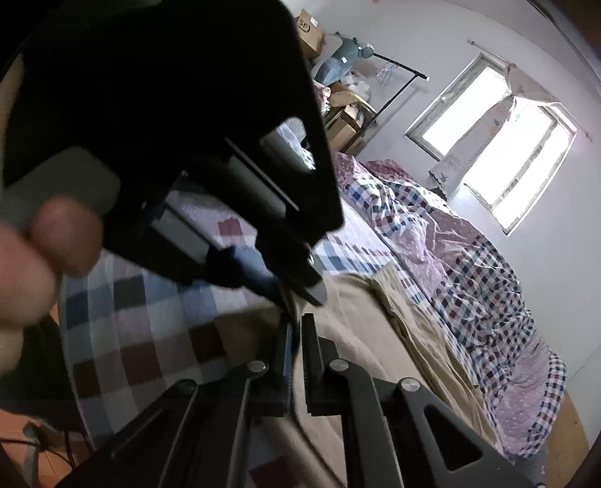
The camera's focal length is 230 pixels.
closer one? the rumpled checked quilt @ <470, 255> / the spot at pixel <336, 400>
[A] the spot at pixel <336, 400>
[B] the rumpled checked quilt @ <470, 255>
[A] the spot at pixel <336, 400>
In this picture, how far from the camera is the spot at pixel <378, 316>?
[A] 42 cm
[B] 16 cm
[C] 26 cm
[C] 26 cm
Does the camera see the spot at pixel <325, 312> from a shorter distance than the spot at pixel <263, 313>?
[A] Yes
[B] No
[B] No
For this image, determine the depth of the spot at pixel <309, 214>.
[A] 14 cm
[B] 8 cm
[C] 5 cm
[B] 8 cm
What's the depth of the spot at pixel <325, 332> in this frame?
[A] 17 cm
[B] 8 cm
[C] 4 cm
[A] 17 cm
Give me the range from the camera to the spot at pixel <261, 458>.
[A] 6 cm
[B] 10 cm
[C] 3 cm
[B] 10 cm
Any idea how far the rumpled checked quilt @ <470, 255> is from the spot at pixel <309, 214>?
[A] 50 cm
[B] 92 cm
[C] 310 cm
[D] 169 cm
[B] 92 cm
